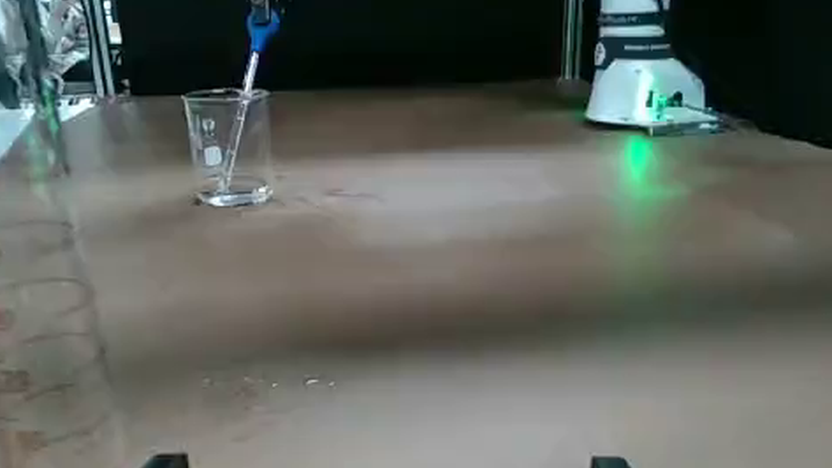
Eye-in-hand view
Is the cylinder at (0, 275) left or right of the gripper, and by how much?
Left: 8.7 centimeters.
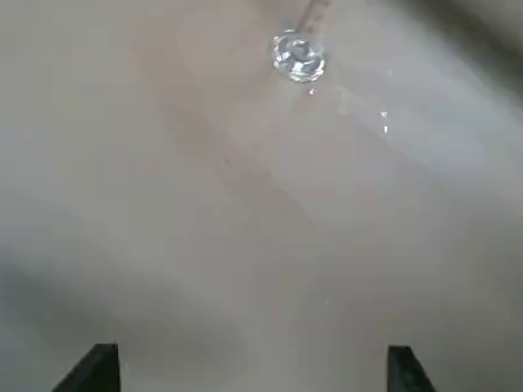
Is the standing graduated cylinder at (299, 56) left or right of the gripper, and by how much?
Right: 2.1 centimeters.
